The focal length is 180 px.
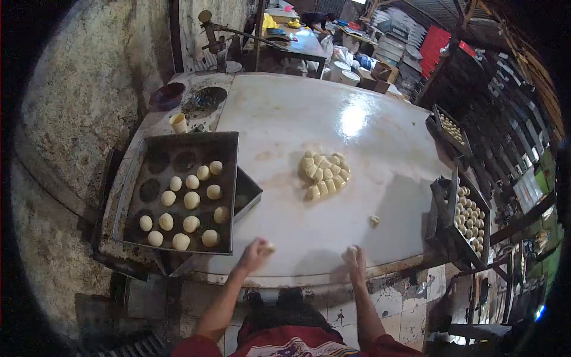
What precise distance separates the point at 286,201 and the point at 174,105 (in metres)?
0.844

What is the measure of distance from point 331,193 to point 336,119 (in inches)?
18.44

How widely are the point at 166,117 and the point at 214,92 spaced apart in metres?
0.302

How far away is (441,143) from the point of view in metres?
0.943

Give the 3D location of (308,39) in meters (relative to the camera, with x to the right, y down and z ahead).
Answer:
(0.286, -2.191, 2.147)

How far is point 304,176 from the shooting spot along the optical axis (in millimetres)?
703

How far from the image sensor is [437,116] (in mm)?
1018

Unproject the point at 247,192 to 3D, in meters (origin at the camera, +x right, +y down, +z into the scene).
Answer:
(-0.140, 0.033, 0.587)

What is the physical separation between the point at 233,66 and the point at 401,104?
1391mm

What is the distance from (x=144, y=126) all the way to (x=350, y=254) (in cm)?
113.2

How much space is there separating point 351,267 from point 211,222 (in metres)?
0.439

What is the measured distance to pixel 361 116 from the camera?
99.2 cm

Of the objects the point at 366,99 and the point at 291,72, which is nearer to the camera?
the point at 366,99

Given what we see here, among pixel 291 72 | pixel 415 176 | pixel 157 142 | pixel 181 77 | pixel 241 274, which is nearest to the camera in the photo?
pixel 241 274

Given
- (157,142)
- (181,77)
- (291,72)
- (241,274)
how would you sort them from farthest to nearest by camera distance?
(291,72)
(181,77)
(157,142)
(241,274)

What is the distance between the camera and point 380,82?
2431 mm

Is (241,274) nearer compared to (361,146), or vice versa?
(241,274)

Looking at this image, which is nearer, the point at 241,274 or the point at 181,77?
the point at 241,274

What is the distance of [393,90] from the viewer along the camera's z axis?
3.359m

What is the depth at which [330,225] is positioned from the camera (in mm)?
614

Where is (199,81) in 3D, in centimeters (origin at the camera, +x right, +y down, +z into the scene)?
(-58.9, -65.9, 94.7)

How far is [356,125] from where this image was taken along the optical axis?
94.1cm

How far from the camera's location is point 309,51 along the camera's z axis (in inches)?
70.61
